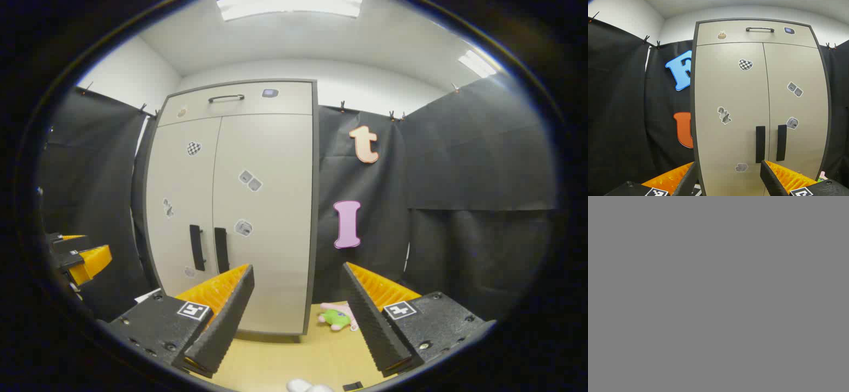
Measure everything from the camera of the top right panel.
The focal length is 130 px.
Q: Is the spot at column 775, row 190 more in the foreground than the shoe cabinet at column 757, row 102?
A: yes
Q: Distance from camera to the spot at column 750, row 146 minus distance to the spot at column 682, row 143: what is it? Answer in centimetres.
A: -44.7 centimeters
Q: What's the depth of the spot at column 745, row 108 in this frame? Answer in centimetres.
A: 37.2 centimeters
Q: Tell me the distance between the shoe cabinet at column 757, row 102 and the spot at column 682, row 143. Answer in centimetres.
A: 65.6 centimeters
